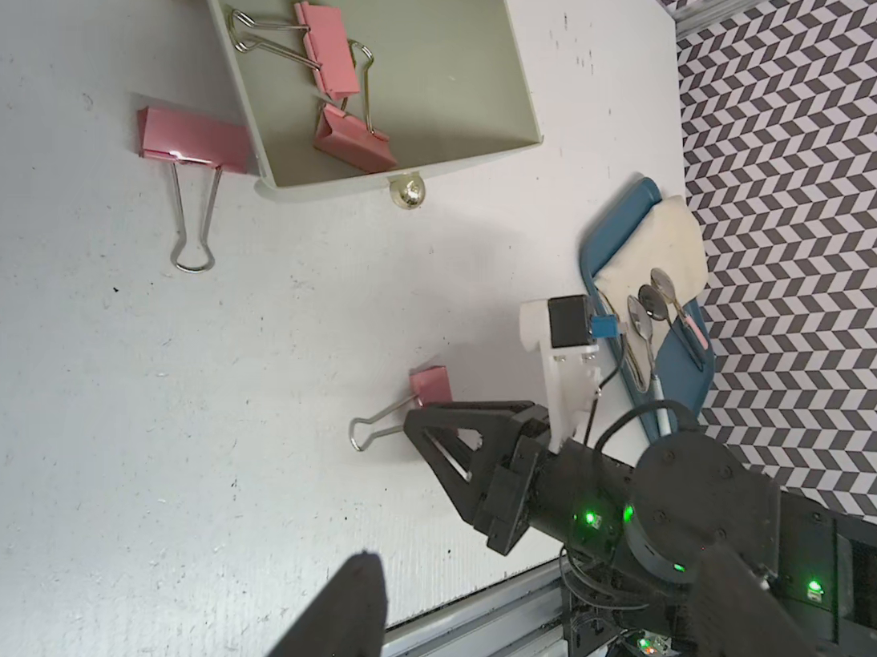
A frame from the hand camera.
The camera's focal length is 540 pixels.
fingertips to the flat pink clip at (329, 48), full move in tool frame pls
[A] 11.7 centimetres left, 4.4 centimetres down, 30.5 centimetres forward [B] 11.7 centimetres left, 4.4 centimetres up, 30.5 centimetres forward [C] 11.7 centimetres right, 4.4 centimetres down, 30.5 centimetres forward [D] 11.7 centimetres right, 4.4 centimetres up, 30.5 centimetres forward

[B]

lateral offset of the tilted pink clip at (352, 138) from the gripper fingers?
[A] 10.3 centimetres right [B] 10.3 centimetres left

[B]

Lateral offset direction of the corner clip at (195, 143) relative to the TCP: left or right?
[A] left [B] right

[A]

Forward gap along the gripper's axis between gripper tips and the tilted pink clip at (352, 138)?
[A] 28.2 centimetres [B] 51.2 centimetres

[A]

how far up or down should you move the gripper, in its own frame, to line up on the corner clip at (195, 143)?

0.6 centimetres up.

